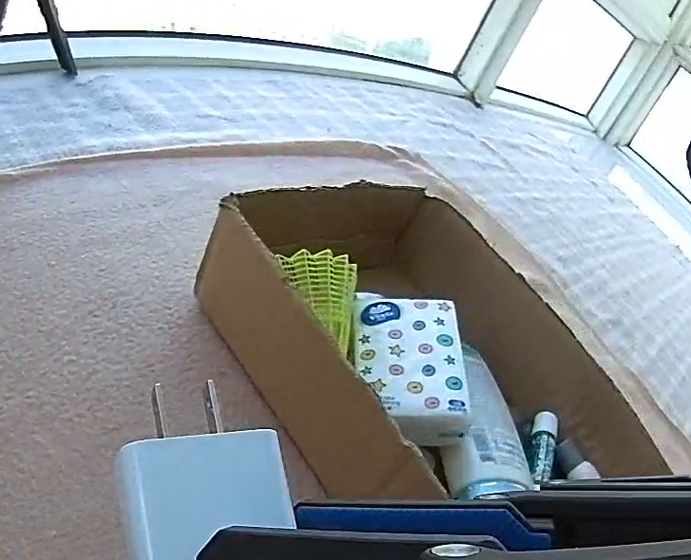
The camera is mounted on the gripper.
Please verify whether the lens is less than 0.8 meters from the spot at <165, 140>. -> Yes
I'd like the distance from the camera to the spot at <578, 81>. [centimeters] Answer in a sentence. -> Seen from the camera, the spot at <578, 81> lies at a depth of 135.9 centimeters.
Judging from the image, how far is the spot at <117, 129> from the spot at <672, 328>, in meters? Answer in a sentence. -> The spot at <117, 129> and the spot at <672, 328> sit about 0.654 meters from each other.
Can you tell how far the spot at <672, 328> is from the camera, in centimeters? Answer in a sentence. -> Measured from the camera, the spot at <672, 328> is 66.3 centimeters away.
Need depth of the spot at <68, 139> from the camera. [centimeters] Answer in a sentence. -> Seen from the camera, the spot at <68, 139> lies at a depth of 40.0 centimeters.
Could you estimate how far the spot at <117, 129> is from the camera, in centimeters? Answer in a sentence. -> Seen from the camera, the spot at <117, 129> lies at a depth of 43.6 centimeters.
